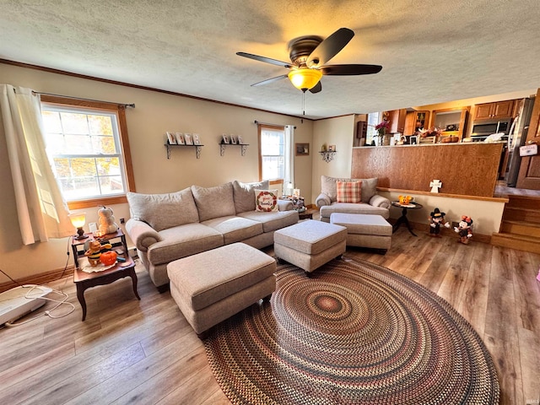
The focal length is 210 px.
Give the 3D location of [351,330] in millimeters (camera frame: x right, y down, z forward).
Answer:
(636, 998, 1679)

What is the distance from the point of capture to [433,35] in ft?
5.32

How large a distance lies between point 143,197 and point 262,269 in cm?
184

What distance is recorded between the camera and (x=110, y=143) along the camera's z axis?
8.92 feet

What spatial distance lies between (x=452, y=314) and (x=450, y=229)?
7.80ft

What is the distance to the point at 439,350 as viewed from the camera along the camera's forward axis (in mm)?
1488

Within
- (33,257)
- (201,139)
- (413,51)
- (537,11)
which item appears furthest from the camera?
(201,139)

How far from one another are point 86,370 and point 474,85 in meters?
4.83

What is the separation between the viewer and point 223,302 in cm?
162

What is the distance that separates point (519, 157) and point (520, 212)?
1.87 m

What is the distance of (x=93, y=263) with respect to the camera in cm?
194

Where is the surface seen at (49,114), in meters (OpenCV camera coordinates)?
(-2.40, -0.96, 2.34)

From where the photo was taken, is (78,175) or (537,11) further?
(78,175)

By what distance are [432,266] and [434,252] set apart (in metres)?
0.48

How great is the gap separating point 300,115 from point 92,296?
4650mm

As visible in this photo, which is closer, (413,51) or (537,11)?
(537,11)

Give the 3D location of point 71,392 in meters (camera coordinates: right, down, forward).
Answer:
(-1.15, 1.11, 1.25)

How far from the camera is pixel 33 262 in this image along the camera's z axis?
233cm

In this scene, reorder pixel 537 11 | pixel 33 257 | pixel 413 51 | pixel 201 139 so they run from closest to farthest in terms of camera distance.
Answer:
pixel 537 11 → pixel 413 51 → pixel 33 257 → pixel 201 139

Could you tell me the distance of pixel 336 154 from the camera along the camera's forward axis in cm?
507

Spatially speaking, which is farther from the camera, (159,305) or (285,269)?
(285,269)

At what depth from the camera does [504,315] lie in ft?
5.92

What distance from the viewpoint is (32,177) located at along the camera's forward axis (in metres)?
2.15
